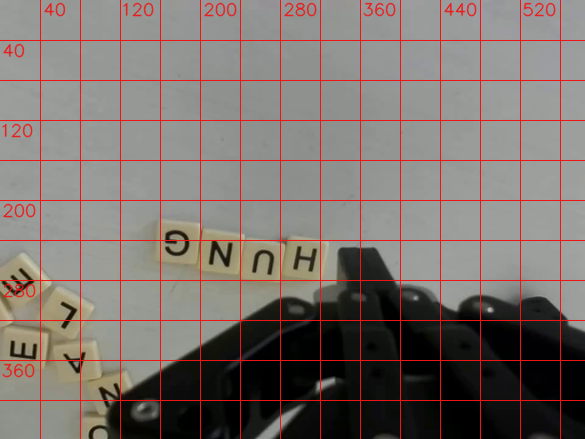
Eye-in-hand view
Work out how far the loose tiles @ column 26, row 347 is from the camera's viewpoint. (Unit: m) 0.198 metres
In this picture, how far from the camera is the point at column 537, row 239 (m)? 0.216 metres
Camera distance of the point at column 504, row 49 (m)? 0.192 metres
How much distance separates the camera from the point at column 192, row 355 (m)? 0.101 metres
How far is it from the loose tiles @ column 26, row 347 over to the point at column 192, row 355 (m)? 0.140 metres
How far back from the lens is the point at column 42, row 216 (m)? 0.188 metres
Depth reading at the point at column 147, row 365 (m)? 0.211 metres
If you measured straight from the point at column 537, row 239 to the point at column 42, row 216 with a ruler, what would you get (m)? 0.225 metres
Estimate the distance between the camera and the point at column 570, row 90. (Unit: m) 0.200 metres
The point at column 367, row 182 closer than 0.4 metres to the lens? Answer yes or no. Yes
